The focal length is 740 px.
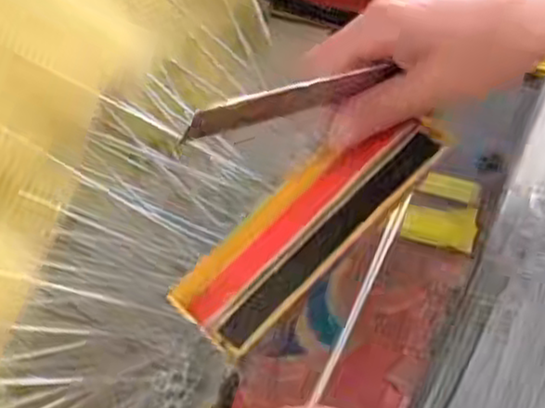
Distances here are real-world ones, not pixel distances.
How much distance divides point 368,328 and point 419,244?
0.059 m

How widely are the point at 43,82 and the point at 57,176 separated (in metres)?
0.049

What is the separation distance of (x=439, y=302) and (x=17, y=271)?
0.237 m

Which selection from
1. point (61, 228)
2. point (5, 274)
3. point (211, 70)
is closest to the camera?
point (5, 274)

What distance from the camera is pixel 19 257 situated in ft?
1.193

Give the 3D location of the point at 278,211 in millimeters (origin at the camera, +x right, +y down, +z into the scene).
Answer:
(3, 4, 348)

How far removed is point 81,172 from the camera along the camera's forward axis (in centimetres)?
40.7

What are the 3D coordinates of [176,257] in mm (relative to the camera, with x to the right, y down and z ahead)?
(-58, 33, 451)

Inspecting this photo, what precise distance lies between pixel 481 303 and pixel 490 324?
1.3 cm

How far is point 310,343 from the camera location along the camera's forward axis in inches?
16.44

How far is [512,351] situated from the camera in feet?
1.400

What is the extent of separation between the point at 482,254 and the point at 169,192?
0.648 feet

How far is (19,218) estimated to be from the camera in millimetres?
383

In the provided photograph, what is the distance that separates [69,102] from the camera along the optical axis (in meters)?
0.397

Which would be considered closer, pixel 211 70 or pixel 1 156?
pixel 1 156

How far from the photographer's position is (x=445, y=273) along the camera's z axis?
43.9 cm

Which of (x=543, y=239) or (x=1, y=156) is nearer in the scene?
(x=1, y=156)

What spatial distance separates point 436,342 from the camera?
1.411 feet

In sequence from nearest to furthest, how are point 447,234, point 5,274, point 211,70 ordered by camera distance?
1. point 5,274
2. point 447,234
3. point 211,70

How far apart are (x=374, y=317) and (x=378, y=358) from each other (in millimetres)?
24

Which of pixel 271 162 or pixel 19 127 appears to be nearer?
pixel 19 127

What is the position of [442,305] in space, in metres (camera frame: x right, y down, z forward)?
(0.101, 0.060, 0.435)

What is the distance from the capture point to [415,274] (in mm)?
438
